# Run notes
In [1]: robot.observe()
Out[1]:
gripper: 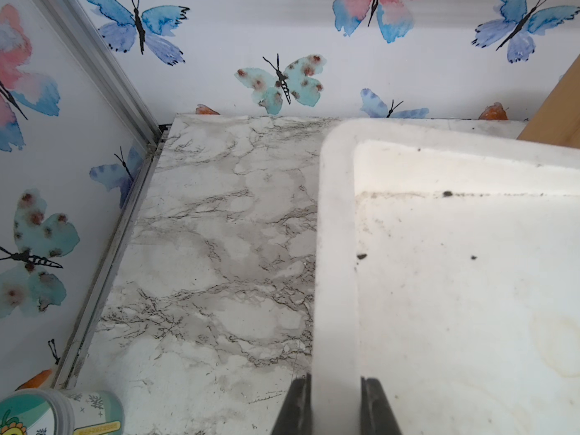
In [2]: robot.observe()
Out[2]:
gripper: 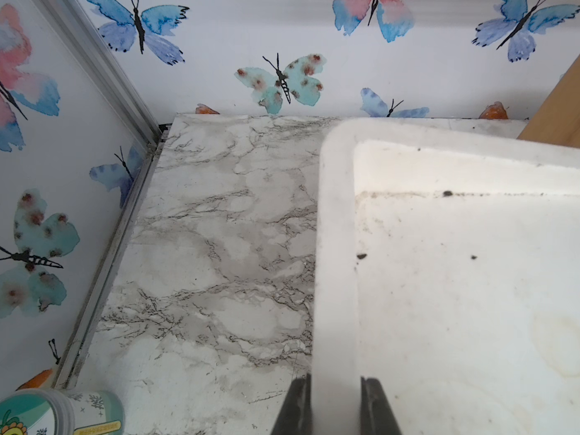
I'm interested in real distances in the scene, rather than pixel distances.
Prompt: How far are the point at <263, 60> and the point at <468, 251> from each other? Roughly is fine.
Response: 17 in

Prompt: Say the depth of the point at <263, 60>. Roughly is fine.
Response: 18 in

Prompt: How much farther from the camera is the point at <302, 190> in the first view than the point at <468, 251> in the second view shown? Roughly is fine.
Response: 13 in

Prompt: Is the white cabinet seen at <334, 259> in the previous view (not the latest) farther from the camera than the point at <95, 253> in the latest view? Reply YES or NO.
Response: NO

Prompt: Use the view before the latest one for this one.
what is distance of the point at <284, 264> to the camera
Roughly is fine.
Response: 16 in

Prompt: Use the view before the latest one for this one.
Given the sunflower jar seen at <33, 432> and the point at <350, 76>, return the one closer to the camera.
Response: The sunflower jar seen at <33, 432>

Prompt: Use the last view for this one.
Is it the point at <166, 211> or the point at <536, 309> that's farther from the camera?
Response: The point at <166, 211>

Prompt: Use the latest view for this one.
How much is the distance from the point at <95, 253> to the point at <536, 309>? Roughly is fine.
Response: 22 in

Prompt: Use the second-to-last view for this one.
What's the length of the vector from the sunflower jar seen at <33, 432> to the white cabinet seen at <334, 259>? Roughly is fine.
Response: 13 in

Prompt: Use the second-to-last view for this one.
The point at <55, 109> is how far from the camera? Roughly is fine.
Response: 17 in

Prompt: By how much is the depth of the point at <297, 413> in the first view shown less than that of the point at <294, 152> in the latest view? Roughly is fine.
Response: 17 in

